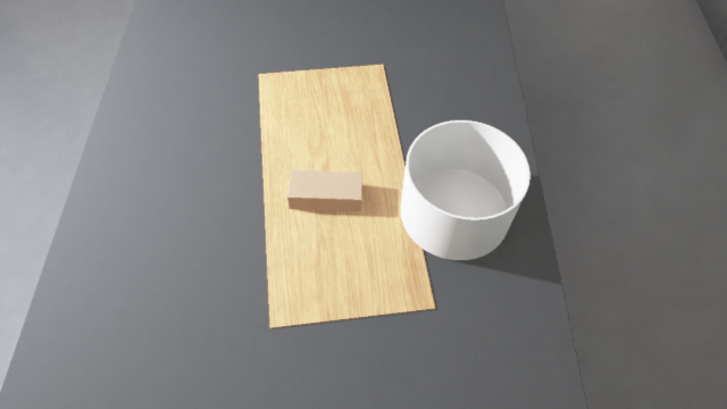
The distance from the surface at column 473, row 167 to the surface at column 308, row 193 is 32.7 cm.
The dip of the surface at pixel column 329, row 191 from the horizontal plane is 0°.
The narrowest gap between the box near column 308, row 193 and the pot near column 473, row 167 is 7.5 cm.
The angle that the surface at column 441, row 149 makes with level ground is 89°.
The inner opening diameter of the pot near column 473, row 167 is 20.1 cm.
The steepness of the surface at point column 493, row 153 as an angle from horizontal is 90°.
